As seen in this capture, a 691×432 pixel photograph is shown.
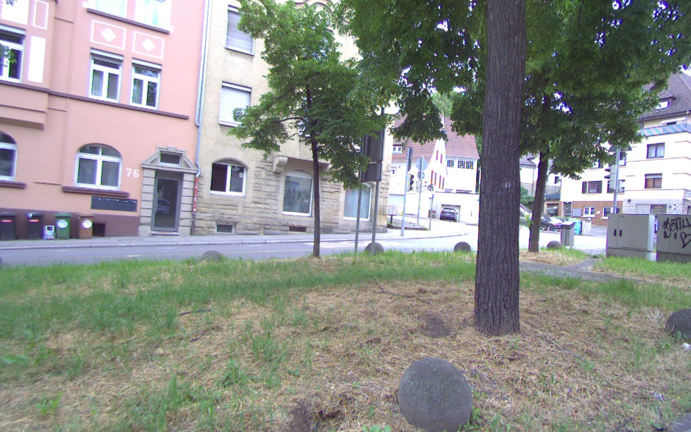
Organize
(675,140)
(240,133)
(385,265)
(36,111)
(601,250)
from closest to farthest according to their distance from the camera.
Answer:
(385,265), (240,133), (601,250), (36,111), (675,140)

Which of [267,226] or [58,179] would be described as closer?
[58,179]

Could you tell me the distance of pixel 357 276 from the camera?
6.23m

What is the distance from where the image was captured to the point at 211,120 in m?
17.0

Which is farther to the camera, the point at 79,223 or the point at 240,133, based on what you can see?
the point at 79,223

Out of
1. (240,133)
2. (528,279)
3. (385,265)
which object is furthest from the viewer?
(240,133)

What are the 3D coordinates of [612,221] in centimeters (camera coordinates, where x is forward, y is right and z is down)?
(1264, 851, 17)

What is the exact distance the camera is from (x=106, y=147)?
18712mm

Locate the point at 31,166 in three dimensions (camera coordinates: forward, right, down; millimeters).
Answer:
(14034, -11166, -1679)

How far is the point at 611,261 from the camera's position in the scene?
32.8 feet

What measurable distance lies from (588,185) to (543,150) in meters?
45.5

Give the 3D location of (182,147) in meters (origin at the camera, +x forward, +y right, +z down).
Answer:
(16.44, -6.79, -2.74)

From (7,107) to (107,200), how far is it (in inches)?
165

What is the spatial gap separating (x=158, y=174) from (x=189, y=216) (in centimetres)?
203

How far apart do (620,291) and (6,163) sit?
18577 millimetres

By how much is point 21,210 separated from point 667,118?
52.4 meters

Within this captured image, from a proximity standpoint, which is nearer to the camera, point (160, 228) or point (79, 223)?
point (79, 223)

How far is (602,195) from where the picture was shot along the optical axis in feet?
158

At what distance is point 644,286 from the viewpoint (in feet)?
20.7

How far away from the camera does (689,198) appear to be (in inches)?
1584

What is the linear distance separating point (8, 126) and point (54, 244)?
477 cm

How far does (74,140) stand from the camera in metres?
14.6

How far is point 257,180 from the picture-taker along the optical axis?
59.4ft
